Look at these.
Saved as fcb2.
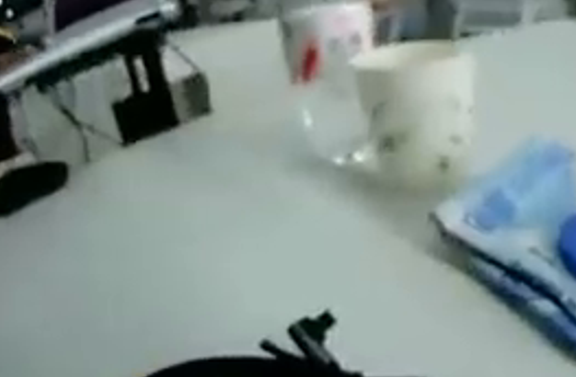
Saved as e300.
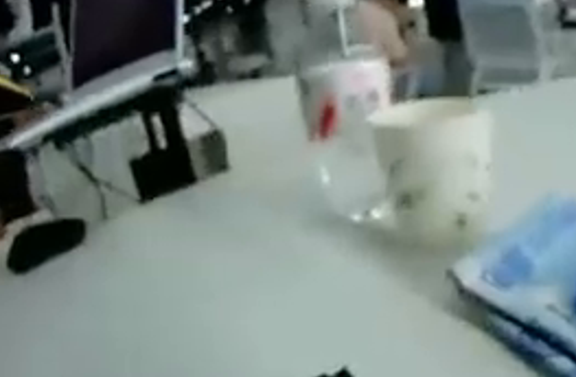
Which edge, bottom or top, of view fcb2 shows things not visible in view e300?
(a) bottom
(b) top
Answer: (a) bottom
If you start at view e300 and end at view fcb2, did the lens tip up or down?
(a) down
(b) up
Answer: (a) down
